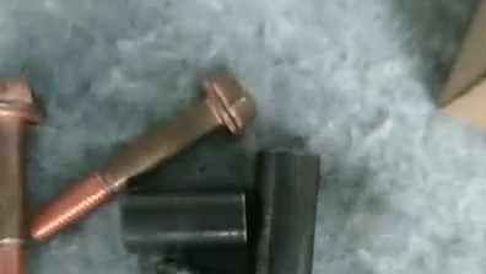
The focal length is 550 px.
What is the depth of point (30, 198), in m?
0.16
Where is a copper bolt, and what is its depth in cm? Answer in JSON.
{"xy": [4, 108], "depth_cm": 15.3}
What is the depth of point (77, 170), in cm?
16.1
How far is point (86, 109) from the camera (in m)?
0.16
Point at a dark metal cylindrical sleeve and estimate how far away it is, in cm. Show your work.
Location: (287, 173)
Edges: (258, 212), (316, 213)
Apparent span = √((316 - 258)² + (213 - 212)²) = 58 px
Physical span ≈ 1.5 cm
Distance = focal length · physical span / apparent span = 550 · 1.5 / 58 = 14.2 cm
